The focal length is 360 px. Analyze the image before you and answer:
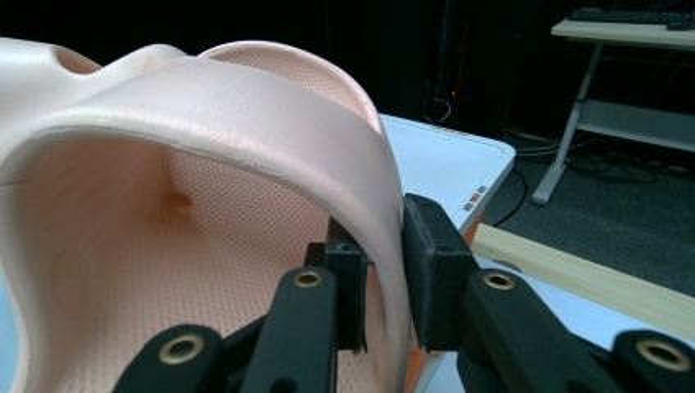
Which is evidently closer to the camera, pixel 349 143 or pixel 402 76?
pixel 349 143

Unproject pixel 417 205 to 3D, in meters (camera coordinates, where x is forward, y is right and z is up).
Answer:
(0.096, 0.019, -0.002)

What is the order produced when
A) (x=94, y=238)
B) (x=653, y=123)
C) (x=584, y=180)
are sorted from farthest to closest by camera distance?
(x=584, y=180) > (x=653, y=123) > (x=94, y=238)

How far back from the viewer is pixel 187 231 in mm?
173

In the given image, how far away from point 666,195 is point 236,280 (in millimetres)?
2122

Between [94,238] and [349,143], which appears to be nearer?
[349,143]

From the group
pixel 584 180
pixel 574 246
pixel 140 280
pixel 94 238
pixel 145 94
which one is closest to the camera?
pixel 145 94

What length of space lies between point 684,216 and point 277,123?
6.704 ft

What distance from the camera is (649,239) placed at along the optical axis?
4.605ft

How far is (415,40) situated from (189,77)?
1.633 meters

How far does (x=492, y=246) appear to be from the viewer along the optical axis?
490 mm

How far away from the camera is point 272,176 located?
7.1 cm

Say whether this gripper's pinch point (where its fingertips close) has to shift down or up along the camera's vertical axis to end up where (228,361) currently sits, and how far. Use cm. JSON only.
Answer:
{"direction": "down", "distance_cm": 2.2}

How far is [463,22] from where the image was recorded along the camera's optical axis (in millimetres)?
1680

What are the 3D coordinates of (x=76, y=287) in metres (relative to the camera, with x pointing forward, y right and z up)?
(0.112, -0.086, -0.029)

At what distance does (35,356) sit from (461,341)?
0.350 feet

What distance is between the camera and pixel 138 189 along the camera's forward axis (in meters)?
0.149

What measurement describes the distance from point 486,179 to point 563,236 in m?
1.419

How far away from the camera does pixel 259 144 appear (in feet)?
0.229

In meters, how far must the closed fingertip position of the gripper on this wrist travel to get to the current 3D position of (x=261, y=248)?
0.078

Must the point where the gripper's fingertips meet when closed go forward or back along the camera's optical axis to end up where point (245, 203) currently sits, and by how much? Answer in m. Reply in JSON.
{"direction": "forward", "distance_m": 0.059}

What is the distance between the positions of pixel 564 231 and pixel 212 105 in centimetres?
168.3

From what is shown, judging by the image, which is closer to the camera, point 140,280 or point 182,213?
point 140,280

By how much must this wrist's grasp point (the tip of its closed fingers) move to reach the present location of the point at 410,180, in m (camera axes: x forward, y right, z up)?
(0.162, 0.040, 0.018)

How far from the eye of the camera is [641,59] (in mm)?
1522

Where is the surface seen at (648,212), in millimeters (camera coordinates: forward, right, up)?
(1548, 1319, -69)

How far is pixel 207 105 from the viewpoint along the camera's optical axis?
7.4 cm
